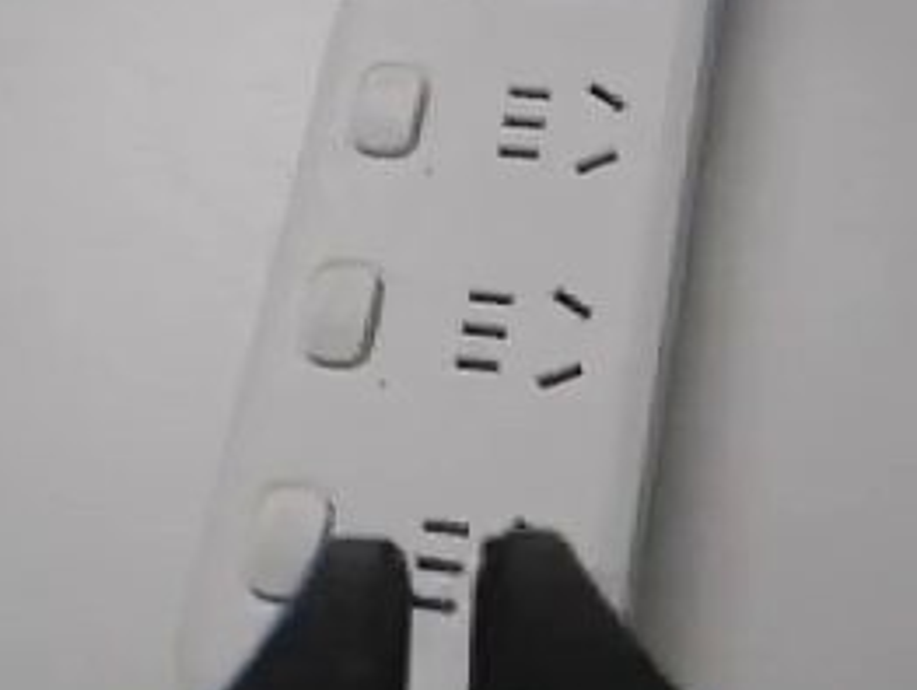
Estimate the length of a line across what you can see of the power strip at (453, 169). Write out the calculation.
Actual span ≈ 7.3 cm
Edge pixels: (311, 133), (684, 229)
Span in pixels = √((684 − 311)² + (229 − 133)²) = 385 px
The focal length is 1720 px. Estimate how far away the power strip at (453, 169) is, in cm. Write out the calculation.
Distance from the camera = focal length × actual span / span in pixels = 1720 × 7.3 / 385 = 32.6 cm
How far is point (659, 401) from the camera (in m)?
0.30
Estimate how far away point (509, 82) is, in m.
0.32
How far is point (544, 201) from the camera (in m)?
0.31
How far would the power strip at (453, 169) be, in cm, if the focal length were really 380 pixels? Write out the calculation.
Distance from the camera = focal length × actual span / span in pixels = 380 × 7.3 / 385 = 7.2 cm
